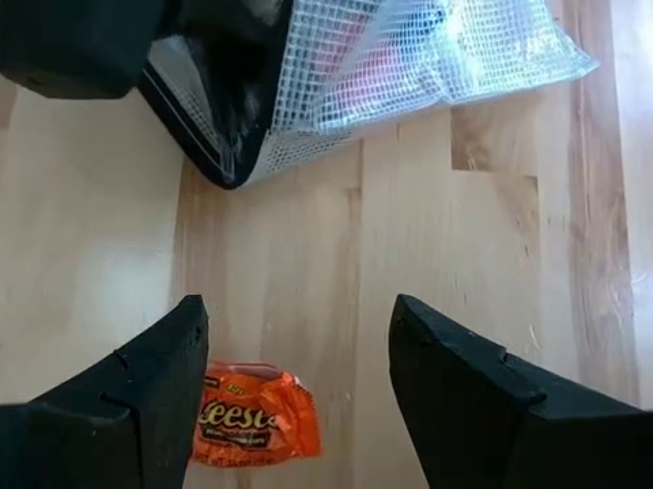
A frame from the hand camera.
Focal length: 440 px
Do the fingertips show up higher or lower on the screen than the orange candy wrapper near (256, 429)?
In the photo, the fingertips appear higher than the orange candy wrapper near (256, 429).
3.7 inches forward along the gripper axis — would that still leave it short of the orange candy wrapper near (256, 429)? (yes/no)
no
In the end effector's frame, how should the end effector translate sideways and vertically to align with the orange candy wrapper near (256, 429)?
Move the gripper 13 millimetres to the left and 85 millimetres down.
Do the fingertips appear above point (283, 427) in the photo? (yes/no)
Yes.
